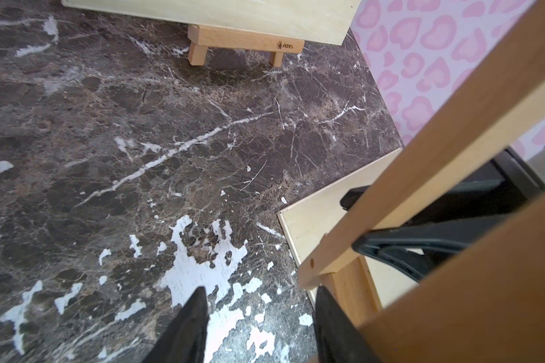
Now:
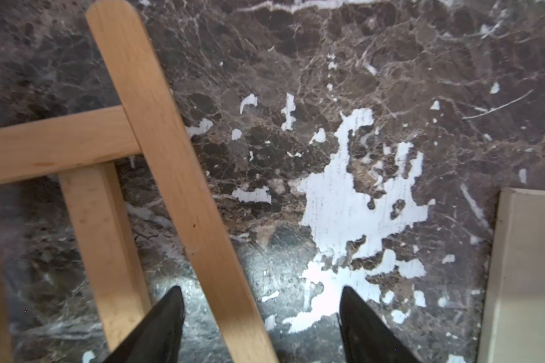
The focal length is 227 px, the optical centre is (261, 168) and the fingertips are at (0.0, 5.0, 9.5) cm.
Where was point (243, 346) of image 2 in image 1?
out of view
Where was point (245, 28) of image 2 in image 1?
[84, 214]
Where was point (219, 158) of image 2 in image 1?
[95, 302]
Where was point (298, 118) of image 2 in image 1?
[143, 245]
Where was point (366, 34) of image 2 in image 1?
[166, 178]
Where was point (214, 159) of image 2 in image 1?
[91, 305]
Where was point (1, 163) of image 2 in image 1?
out of view
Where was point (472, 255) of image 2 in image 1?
[281, 255]
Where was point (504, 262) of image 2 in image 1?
[294, 248]
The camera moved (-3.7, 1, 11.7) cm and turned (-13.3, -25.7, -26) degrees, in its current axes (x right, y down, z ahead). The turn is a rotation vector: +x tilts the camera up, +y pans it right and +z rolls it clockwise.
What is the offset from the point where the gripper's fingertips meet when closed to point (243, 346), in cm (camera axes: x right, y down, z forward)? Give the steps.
In image 1: out of view, so can't triangulate
Depth ≈ 10.5 cm
Right of the camera ≈ -0.8 cm
Down from the camera ≈ 7.7 cm
Offset = (right, down, depth) − fingertips = (-0.8, 7.7, 10.5) − (0.0, 5.0, 9.5) = (-0.8, 2.7, 1.0) cm
Is that point where the fingertips would close? no
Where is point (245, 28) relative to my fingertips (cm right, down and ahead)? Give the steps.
In image 1: (84, 214)
Lens distortion: small, but non-square pixels can throw off triangulation
Depth ≈ 12.7 cm
Right of the camera ≈ -0.9 cm
Down from the camera ≈ -7.3 cm
Offset = (right, down, depth) − fingertips = (-0.9, -7.3, 12.7) − (0.0, 5.0, 9.5) = (-0.9, -12.3, 3.2) cm
Is that point where the fingertips would close? no
